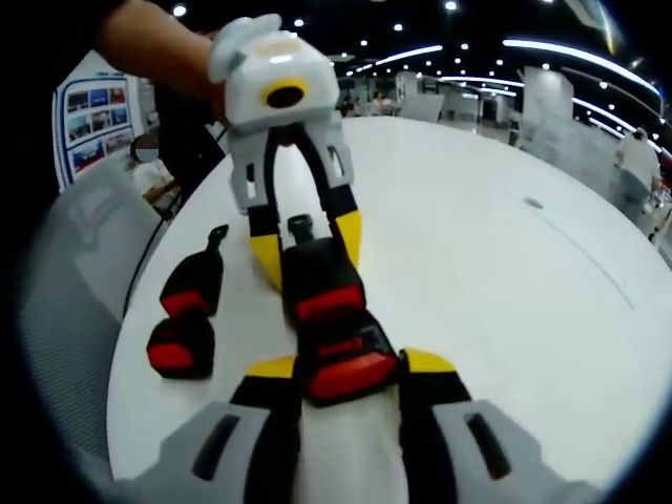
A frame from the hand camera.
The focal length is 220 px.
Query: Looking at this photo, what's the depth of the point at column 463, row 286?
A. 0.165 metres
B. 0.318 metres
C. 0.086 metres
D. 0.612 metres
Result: A.
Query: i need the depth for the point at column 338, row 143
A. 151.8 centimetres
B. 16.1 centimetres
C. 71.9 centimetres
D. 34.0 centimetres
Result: B.
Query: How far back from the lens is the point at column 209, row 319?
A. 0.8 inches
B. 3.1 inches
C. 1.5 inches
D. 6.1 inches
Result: D.
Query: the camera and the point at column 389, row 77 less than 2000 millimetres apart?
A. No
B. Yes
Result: A.
